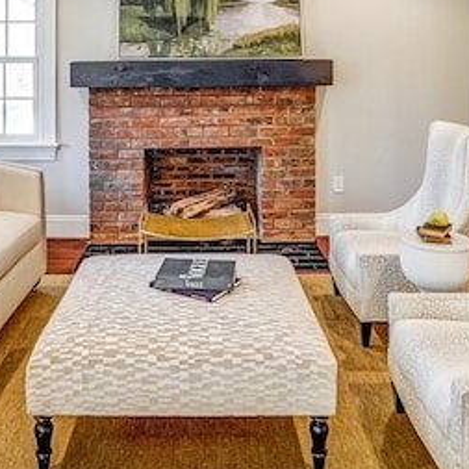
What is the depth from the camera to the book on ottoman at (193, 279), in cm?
271.3
